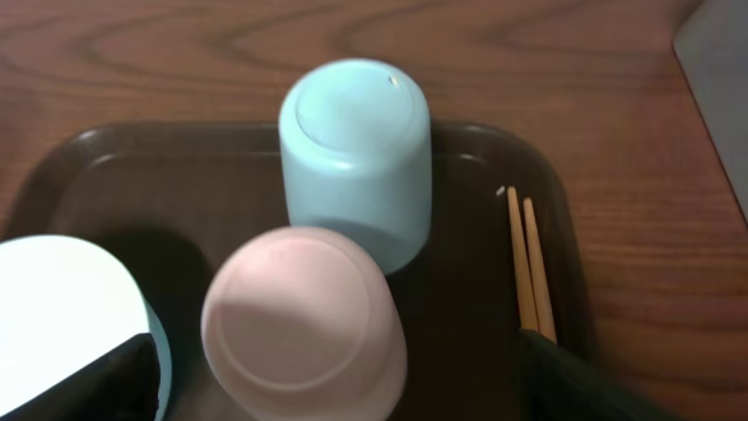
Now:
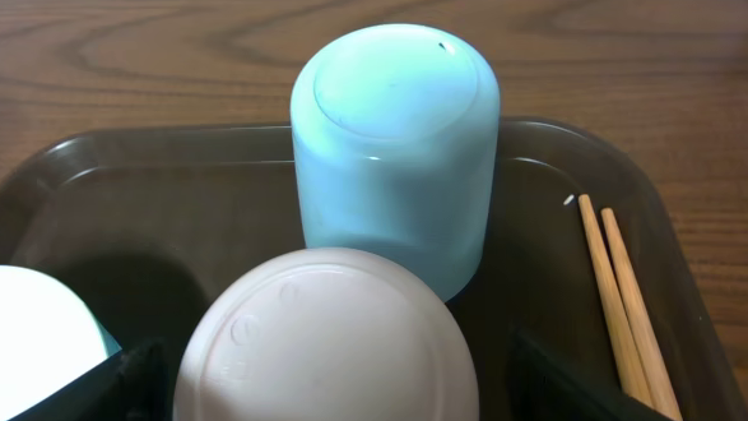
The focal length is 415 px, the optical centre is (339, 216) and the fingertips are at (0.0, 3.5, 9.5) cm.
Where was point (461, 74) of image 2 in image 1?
[401, 104]
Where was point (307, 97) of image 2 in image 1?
[291, 118]
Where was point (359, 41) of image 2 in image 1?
[329, 75]
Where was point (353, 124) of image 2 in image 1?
[324, 140]
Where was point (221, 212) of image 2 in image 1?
[220, 194]
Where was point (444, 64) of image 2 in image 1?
[390, 96]
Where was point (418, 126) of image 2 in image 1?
[370, 143]
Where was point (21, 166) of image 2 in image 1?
[50, 152]
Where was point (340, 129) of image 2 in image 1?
[315, 143]
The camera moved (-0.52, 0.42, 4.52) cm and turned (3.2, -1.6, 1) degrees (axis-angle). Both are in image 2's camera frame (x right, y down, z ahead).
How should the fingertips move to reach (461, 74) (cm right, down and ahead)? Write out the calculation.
In image 1: (401, 104)
Lens distortion: small
With the camera's turn undone = (401, 104) rotated by (-3.2, 1.6, -1) degrees = (410, 127)
Disparity in y = 127 - 74 = 53 px
Pixels from centre = 127 - 216 = -89 px
Depth = (focal length · move down - pixels from centre · move ahead) / disparity = (415 · 0.42 - (-89) · 4.52) / 53 = (174.3 - (-402.28)) / 53 = 576.58 / 53 = 10.9 cm
Right of the camera = (x - centre x) · depth / focal length = (461 - 339) · 10.9 / 415 = 3.2 cm
Down from the camera = (y - centre y) · depth / focal length = (74 - 216) · 10.9 / 415 = -3.7 cm
Offset = (right, down, depth) - fingertips = (3.2, -3.7, 10.9) - (0.0, 3.5, 9.5) = (3.2, -7.2, 1.4) cm
Would the fingertips close on that exact spot? no
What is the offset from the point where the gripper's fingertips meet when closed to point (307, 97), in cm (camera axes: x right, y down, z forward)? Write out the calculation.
In image 1: (291, 118)
Lens distortion: small
With the camera's turn undone = (291, 118) rotated by (-3.2, 1.6, -1) degrees = (302, 143)
Disparity in y = 143 - 97 = 46 px
Pixels from centre = 143 - 216 = -73 px
Depth = (focal length · move down - pixels from centre · move ahead) / disparity = (415 · 0.42 - (-73) · 4.52) / 46 = (174.3 - (-329.96)) / 46 = 504.26 / 46 = 11.0 cm
Right of the camera = (x - centre x) · depth / focal length = (307 - 339) · 11.0 / 415 = -0.8 cm
Down from the camera = (y - centre y) · depth / focal length = (97 - 216) · 11.0 / 415 = -3.2 cm
Offset = (right, down, depth) - fingertips = (-0.8, -3.2, 11.0) - (0.0, 3.5, 9.5) = (-0.8, -6.7, 1.5) cm
Would the fingertips close on that exact spot? no
